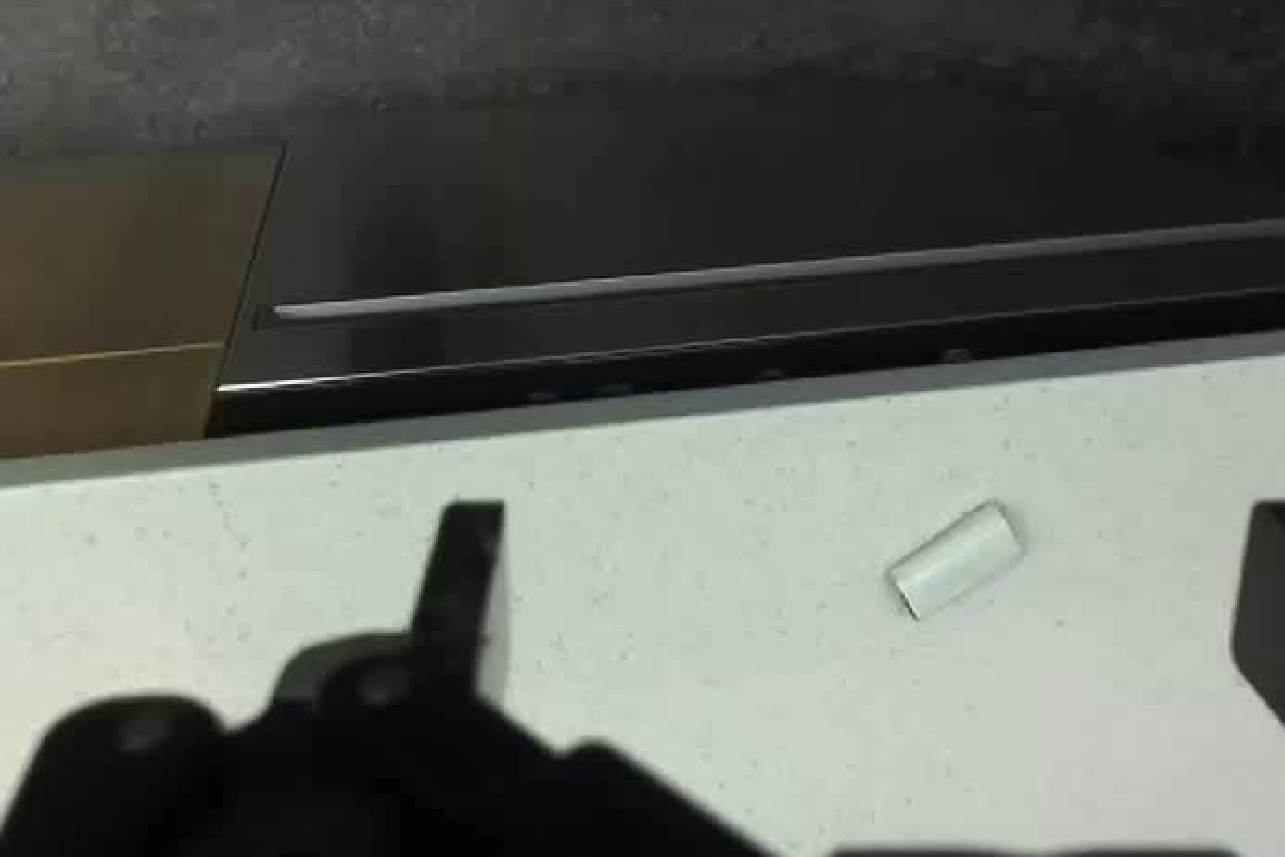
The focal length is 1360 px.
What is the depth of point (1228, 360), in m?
0.556
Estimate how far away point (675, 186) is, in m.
0.860
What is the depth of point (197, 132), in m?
1.275
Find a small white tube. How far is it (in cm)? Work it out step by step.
Position in the image: (959, 559)
Endpoints: (900, 599), (1012, 523)
Apparent size = sqrt((1012 - 900)^2 + (599 - 523)^2) = 135 px
True size: about 5.6 cm
Depth = focal length * true size / apparent size = 1360 * 5.6 / 135 = 56.4 cm
